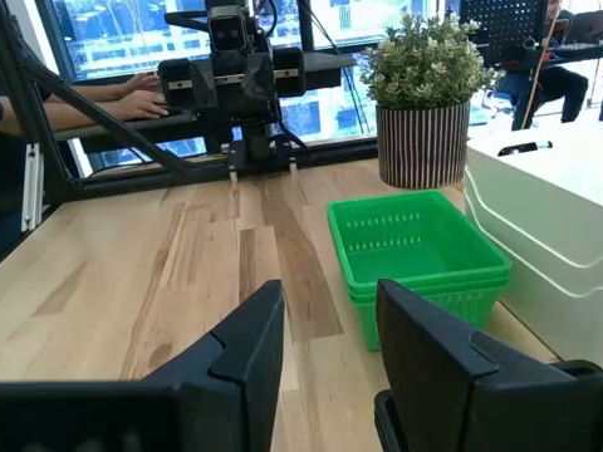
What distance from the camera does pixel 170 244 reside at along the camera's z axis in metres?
0.512

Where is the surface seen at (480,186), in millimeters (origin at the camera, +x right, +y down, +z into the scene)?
(154, -34, 353)

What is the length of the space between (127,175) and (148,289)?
1.249ft

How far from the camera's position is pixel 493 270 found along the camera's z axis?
0.921 ft

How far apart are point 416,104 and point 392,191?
124mm

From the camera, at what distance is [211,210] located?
60.1cm

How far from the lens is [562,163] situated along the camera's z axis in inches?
15.66

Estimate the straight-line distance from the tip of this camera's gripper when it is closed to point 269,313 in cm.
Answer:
3.1

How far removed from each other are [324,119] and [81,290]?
289.0cm

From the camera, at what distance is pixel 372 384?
0.289m

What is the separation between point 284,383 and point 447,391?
9.80 inches

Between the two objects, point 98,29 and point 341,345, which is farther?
point 98,29

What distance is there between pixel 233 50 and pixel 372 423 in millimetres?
464

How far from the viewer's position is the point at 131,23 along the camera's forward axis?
2.630m

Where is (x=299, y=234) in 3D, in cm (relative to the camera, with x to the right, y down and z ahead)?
(-0.3, 1.0, 50.3)

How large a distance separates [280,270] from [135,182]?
1.325 feet

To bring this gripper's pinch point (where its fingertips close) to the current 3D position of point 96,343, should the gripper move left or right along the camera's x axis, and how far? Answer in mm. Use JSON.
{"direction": "left", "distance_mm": 190}

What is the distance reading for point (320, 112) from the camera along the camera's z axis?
3.127 metres

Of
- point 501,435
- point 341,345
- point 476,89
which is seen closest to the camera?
point 501,435

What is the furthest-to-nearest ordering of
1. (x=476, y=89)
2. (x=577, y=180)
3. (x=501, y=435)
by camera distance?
(x=476, y=89) → (x=577, y=180) → (x=501, y=435)

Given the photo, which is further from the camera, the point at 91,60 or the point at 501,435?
the point at 91,60

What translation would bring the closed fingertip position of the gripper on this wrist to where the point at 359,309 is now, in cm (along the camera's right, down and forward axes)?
(3.3, 4.0, 18.1)

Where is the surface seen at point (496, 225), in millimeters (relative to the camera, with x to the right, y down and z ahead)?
(161, 0, 340)

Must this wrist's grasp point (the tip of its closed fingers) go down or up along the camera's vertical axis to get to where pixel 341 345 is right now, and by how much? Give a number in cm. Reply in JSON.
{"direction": "down", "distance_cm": 7.7}

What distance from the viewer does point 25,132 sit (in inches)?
23.41

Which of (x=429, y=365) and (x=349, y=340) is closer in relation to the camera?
(x=429, y=365)

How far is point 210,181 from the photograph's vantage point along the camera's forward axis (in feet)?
2.374
